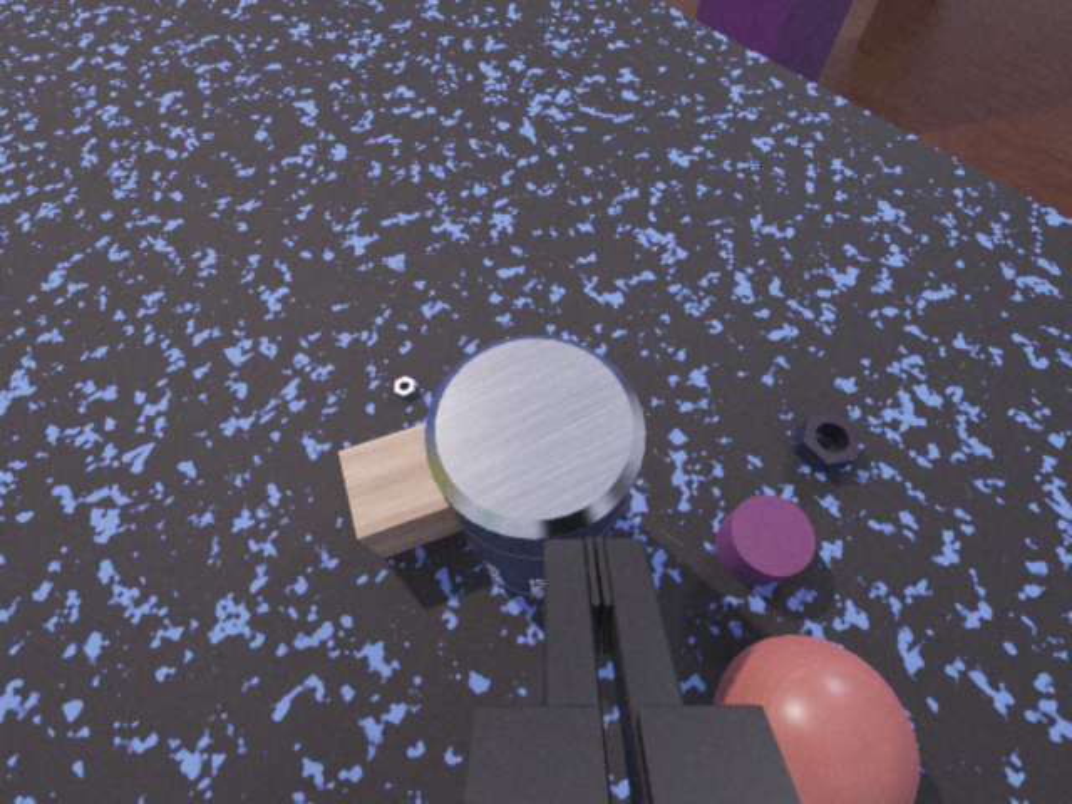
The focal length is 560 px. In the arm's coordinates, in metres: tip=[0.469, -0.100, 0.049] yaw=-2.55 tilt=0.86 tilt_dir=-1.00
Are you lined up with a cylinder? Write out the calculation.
Cylinder: at (764, 540)
Spot straight below the gripper: (574, 612)
Offset right in the image ≈ 0.082 m
Offset up in the image ≈ 0.025 m
Image right, in the arm's axes = (cos(yaw), sin(yaw)) = (cos(-2.55), sin(-2.55)) = (-0.830, -0.558)
Image up, in the arm's axes = (-sin(yaw), cos(yaw)) = (0.558, -0.830)
Move = offset right × image right + offset up × image up = 0.082 × (-0.830, -0.558) + 0.025 × (0.558, -0.830) = (-0.054, -0.067) m
New position = tip + move = (0.469, -0.100) + (-0.054, -0.067) = (0.415, -0.167) m
Length of the move = √((-0.054)² + (-0.067)²) = 0.086 m
Lined up (within 0.02 m)? 0.086 ≥ 0.02, so no
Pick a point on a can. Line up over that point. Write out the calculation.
Can: at (533, 451)
Spot straight below the gripper: (574, 612)
Offset right in the image ≈ -0.016 m
Offset up in the image ≈ 0.030 m
Image right, in the arm's axes = (cos(yaw), sin(yaw)) = (cos(-2.55), sin(-2.55)) = (-0.830, -0.558)
Image up, in the arm's axes = (-sin(yaw), cos(yaw)) = (0.558, -0.830)
Move = offset right × image right + offset up × image up = -0.016 × (-0.830, -0.558) + 0.030 × (0.558, -0.830) = (0.030, -0.016) m
New position = tip + move = (0.469, -0.100) + (0.030, -0.016) = (0.499, -0.116) m
Length of the move = √(0.030² + (-0.016)²) = 0.034 m
Already lined up (within 0.02 m)? 0.034 ≥ 0.02, so no
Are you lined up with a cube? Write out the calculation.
Cube: at (396, 493)
Spot straight below the gripper: (574, 612)
Offset right in the image ≈ -0.076 m
Offset up in the image ≈ 0.044 m
Image right, in the arm's axes = (cos(yaw), sin(yaw)) = (cos(-2.55), sin(-2.55)) = (-0.830, -0.558)
Image up, in the arm's axes = (-sin(yaw), cos(yaw)) = (0.558, -0.830)
Move = offset right × image right + offset up × image up = -0.076 × (-0.830, -0.558) + 0.044 × (0.558, -0.830) = (0.088, 0.006) m
New position = tip + move = (0.469, -0.100) + (0.088, 0.006) = (0.557, -0.094) m
Length of the move = √(0.088² + 0.006²) = 0.088 m
Lined up (within 0.02 m)? 0.088 ≥ 0.02, so no
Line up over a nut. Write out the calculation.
Nut: at (404, 392)
Spot straight below the gripper: (574, 612)
Offset right in the image ≈ -0.087 m
Offset up in the image ≈ 0.111 m
Image right, in the arm's axes = (cos(yaw), sin(yaw)) = (cos(-2.55), sin(-2.55)) = (-0.830, -0.558)
Image up, in the arm's axes = (-sin(yaw), cos(yaw)) = (0.558, -0.830)
Move = offset right × image right + offset up × image up = -0.087 × (-0.830, -0.558) + 0.111 × (0.558, -0.830) = (0.134, -0.044) m
New position = tip + move = (0.469, -0.100) + (0.134, -0.044) = (0.603, -0.144) m
Length of the move = √(0.134² + (-0.044)²) = 0.141 m
Already lined up (within 0.02 m)? 0.141 ≥ 0.02, so no
